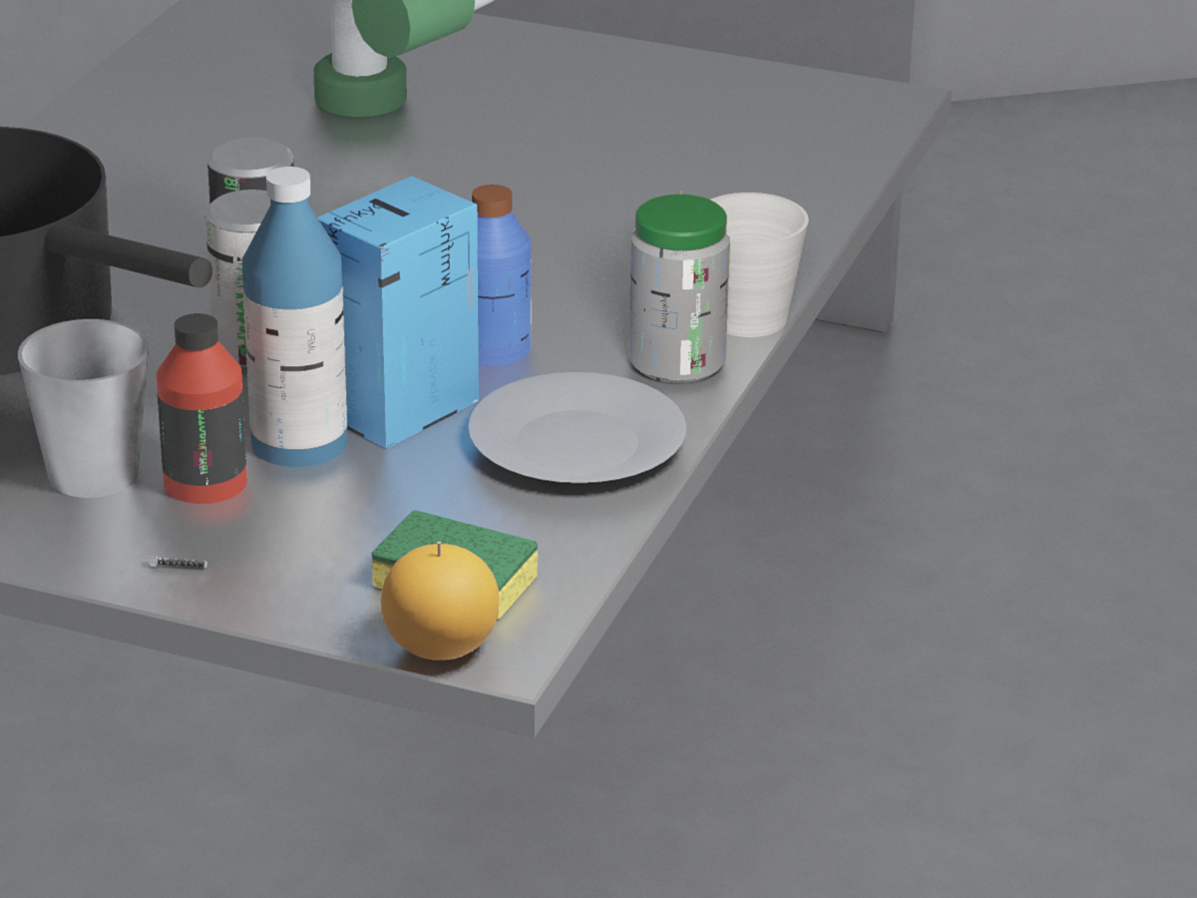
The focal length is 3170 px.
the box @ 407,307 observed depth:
7 ft
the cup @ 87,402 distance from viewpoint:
7 ft
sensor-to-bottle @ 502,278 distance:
8 ft
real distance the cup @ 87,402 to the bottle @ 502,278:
1 ft
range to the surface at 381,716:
12 ft
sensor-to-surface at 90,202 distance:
8 ft
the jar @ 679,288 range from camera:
8 ft
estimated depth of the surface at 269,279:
7 ft
